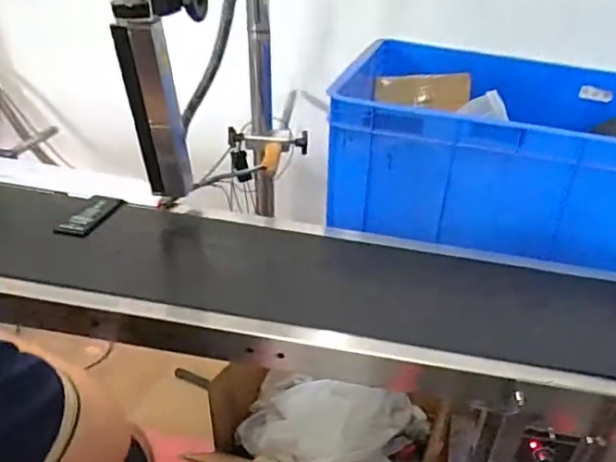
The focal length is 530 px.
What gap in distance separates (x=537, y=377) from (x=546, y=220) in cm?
38.6

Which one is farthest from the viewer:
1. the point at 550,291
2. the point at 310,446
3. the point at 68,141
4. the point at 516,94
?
the point at 68,141

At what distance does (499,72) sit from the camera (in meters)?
1.230

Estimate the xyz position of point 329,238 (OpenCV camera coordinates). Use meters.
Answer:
(0.038, 0.018, 0.856)

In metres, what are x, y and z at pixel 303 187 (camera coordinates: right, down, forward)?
(-0.002, -0.100, 1.422)

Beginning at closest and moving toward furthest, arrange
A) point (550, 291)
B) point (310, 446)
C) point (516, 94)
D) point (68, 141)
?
point (550, 291) → point (310, 446) → point (516, 94) → point (68, 141)

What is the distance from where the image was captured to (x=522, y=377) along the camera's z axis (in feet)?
1.690

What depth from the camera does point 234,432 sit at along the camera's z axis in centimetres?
100.6

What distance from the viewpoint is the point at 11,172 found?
2.840ft

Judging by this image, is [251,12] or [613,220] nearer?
[613,220]

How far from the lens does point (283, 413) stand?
3.255 feet

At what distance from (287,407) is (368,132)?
0.526 meters

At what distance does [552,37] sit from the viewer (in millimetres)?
1215

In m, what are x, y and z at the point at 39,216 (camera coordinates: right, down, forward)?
(-0.397, -0.011, 0.868)

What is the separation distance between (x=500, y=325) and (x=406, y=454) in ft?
1.242

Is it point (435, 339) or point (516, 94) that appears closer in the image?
point (435, 339)

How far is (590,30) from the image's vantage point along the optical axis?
1169 mm

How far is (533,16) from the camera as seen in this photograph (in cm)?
121.2

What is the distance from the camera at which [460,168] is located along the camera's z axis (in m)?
0.833

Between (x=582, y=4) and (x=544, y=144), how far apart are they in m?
0.551

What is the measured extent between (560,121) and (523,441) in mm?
874

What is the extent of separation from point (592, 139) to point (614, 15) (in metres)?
0.536
